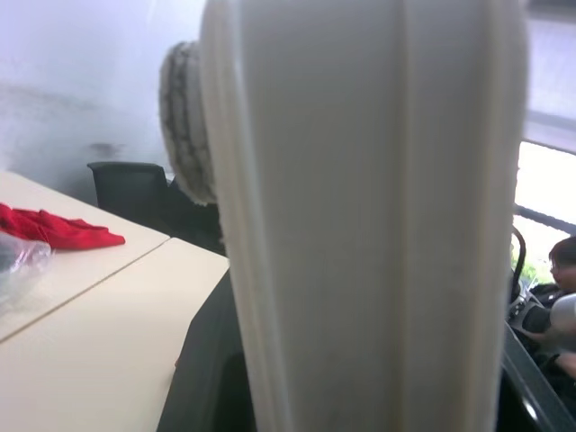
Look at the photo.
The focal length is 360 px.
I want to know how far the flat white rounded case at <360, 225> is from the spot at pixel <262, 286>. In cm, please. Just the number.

2.1

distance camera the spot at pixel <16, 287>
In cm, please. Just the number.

38.6

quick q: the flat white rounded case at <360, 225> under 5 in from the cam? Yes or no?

yes

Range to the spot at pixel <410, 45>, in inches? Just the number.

2.2

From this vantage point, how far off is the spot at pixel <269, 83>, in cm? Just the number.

5.8

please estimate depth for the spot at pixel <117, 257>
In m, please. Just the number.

0.556

